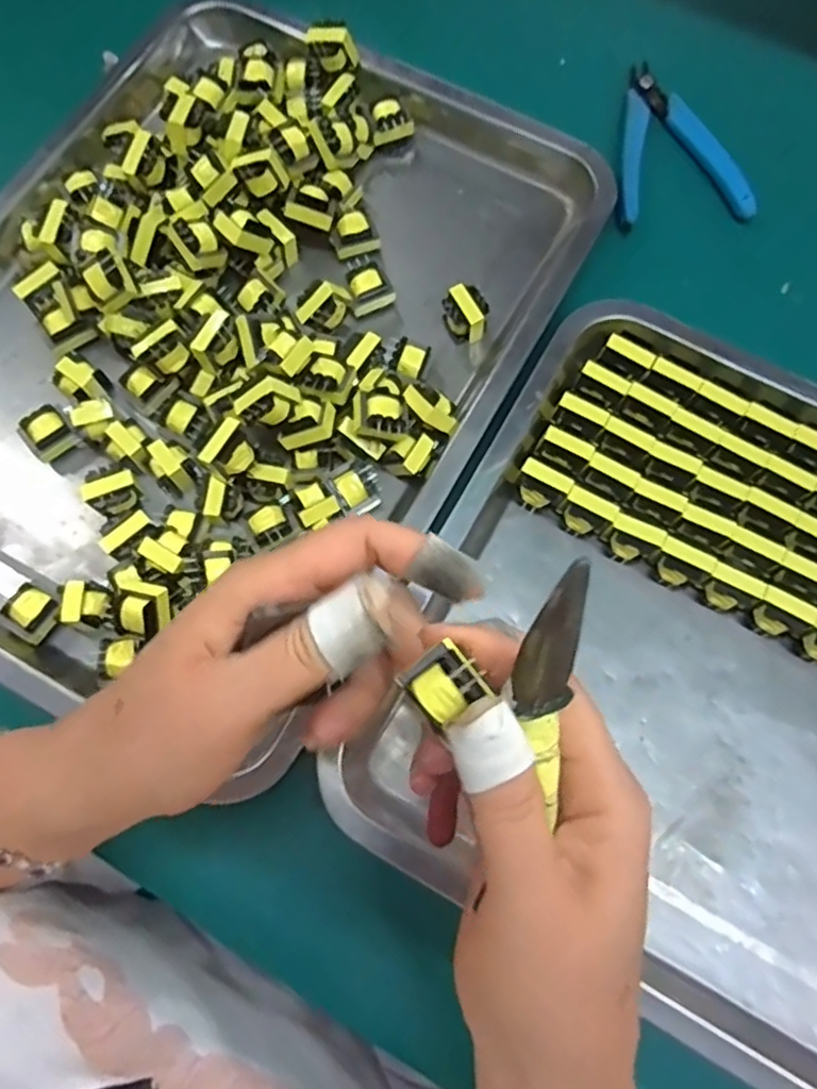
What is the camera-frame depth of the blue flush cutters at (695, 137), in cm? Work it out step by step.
Opposite edges: (633, 66), (633, 226)
Physical span across the line of sight: about 9.4 cm
Span in the image = 226 - 66 = 160 px
Focal length: about 680 px
Depth = focal length * physical span / span in the image = 680 * 9.4 / 160 = 40.0 cm
